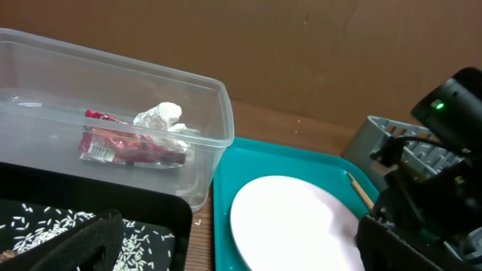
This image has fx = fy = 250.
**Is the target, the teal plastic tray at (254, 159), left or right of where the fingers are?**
right

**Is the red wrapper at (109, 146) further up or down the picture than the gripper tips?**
up

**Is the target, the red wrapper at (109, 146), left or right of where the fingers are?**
left

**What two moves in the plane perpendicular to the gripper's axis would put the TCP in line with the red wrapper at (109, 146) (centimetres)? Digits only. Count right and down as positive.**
[-12.7, 4.0]

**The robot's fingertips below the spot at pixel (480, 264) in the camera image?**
no

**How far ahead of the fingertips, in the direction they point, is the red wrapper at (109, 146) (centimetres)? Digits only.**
13.5

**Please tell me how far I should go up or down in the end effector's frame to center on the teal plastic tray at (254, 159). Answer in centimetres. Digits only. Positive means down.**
15.3

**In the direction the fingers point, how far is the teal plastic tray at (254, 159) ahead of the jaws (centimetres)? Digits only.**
29.8

